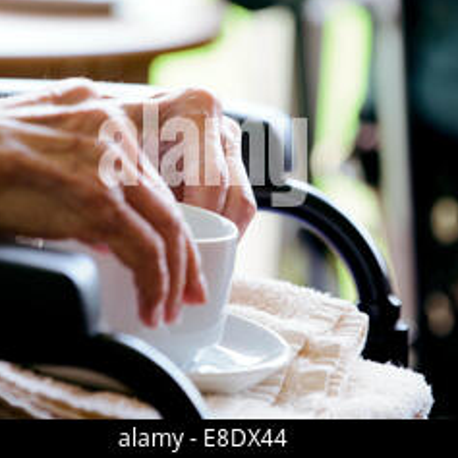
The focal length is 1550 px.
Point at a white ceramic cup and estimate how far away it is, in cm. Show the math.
Pixel: (190, 317)
Edge pixels: (103, 329), (234, 256)
Span in the image = √((234 - 103)² + (329 - 256)²) = 150 px
Actual span ≈ 8.4 cm
Distance = focal length × actual span / span in the image = 1550 × 8.4 / 150 = 86.8 cm
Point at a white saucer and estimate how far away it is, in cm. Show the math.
Pixel: (211, 364)
Edge pixels: (39, 372), (288, 350)
Span in the image = √((288 - 39)² + (372 - 350)²) = 250 px
Actual span ≈ 14.6 cm
Distance = focal length × actual span / span in the image = 1550 × 14.6 / 250 = 90.5 cm
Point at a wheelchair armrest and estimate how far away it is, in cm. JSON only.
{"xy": [261, 180], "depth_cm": 106.0}
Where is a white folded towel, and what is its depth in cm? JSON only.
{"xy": [275, 397], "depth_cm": 88.9}
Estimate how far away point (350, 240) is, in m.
1.06
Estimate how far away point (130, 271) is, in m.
0.85
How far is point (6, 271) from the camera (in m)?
0.78
